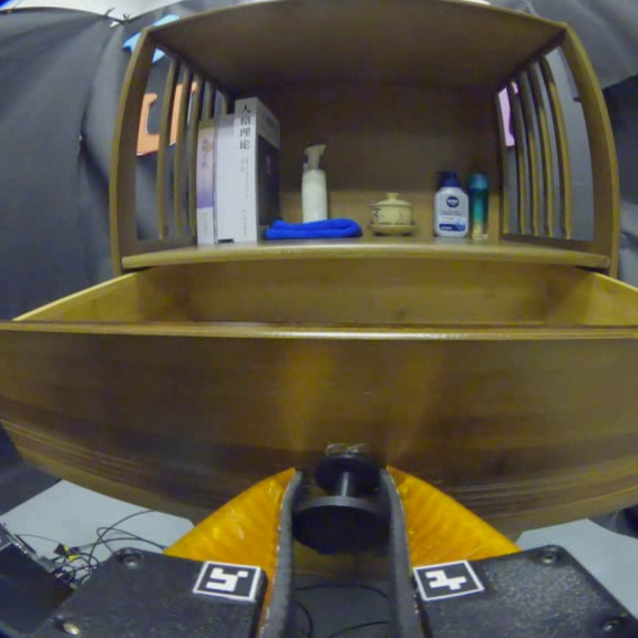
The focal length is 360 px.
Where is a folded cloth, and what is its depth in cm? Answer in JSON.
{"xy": [312, 228], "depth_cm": 51.9}
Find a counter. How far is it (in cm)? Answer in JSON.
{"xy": [514, 255], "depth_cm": 31.5}
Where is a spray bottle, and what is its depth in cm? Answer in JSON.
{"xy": [315, 183], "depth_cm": 58.5}
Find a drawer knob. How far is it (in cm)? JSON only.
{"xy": [342, 507], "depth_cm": 10.2}
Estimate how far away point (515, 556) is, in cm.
6.2
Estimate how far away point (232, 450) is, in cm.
14.1
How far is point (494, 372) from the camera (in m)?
0.127
